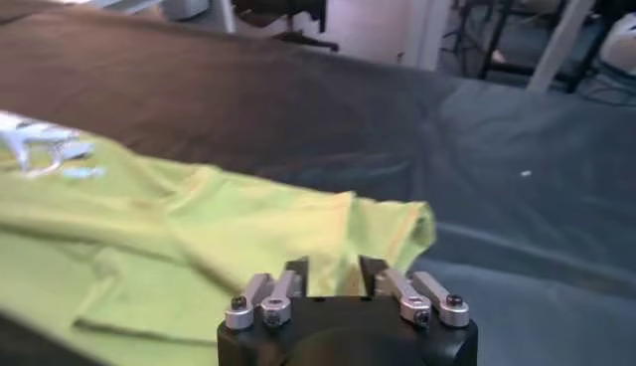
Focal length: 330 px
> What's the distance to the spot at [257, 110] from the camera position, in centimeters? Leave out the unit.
43.3
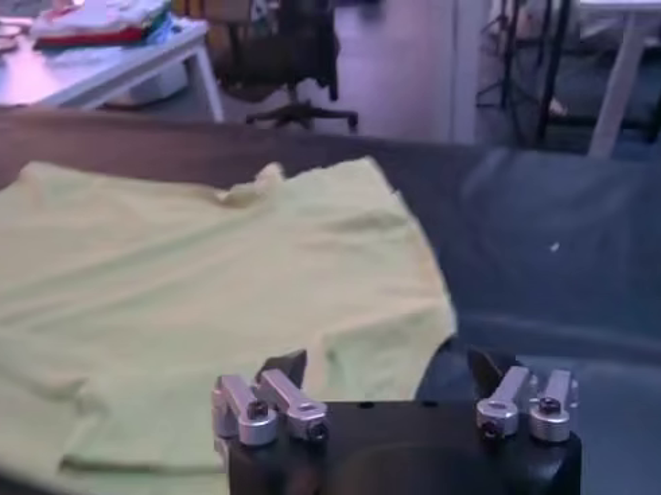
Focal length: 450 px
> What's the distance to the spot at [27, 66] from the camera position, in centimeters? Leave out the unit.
104.5
